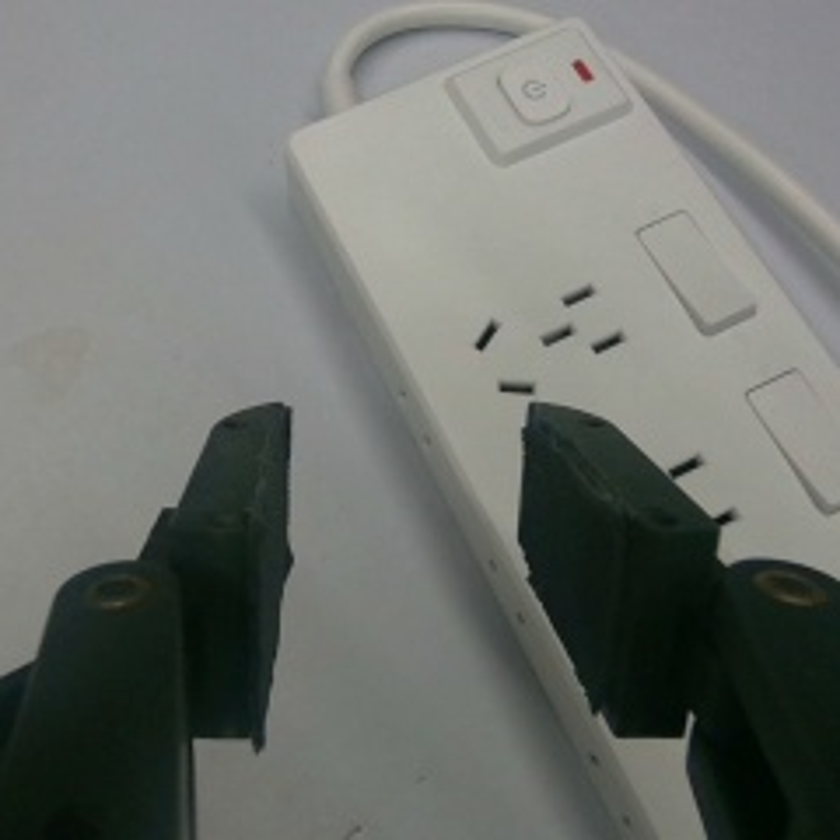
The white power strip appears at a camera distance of 17.3 centimetres.
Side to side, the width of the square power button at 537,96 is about 3.7 centimetres.
